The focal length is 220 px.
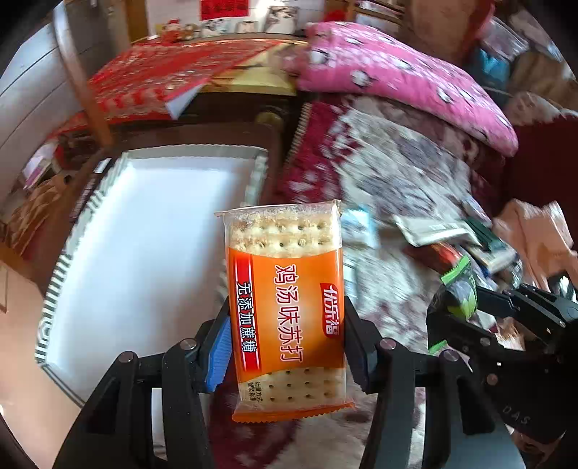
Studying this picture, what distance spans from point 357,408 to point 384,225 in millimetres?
208

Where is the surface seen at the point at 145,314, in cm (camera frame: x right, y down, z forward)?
(-13.9, 7.0, 17.6)

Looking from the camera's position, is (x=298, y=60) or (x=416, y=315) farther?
(x=298, y=60)

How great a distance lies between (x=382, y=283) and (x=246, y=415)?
0.186 meters

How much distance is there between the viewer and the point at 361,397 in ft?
0.529

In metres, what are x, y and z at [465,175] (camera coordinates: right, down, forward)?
(0.394, -0.150, 0.359)

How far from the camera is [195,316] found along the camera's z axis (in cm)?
18.1

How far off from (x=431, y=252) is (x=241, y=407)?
24.0 cm

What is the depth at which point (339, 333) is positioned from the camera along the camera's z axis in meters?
0.096

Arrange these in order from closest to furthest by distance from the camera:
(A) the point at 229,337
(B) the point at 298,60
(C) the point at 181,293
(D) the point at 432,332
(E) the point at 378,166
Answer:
(A) the point at 229,337
(D) the point at 432,332
(C) the point at 181,293
(E) the point at 378,166
(B) the point at 298,60

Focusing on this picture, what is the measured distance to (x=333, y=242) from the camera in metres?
0.104

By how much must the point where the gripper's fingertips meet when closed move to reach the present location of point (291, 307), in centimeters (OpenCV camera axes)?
(0.2, -0.5, -3.3)

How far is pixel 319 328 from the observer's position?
0.316 feet

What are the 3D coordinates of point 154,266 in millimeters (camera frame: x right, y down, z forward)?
(-141, 24, 203)

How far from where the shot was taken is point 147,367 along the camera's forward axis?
65 mm

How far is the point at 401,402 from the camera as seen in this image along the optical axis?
0.047m

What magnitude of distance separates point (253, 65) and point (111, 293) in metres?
0.684

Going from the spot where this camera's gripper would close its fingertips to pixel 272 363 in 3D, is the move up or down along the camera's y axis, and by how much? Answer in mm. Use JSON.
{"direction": "down", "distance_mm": 22}

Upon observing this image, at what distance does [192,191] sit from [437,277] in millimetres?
323

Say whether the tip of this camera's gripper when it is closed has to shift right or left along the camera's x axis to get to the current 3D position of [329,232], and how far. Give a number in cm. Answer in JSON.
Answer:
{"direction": "right", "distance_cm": 2.0}

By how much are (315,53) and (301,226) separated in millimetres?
460

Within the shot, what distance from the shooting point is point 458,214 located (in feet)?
0.983

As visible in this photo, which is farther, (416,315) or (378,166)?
(378,166)

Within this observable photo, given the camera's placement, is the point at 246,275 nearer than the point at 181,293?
Yes

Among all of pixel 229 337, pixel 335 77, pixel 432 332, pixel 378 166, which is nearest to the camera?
pixel 229 337

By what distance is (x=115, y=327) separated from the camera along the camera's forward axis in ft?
0.539

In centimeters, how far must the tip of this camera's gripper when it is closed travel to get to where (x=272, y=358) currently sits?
4.2
